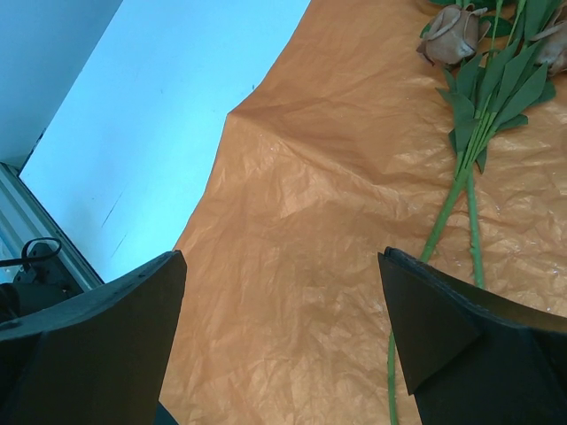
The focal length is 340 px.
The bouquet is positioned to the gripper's right.
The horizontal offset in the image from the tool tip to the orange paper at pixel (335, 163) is 4.5 centimetres to the right.
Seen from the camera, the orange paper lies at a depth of 28.6 centimetres.
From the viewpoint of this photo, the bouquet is 22.9 centimetres away.
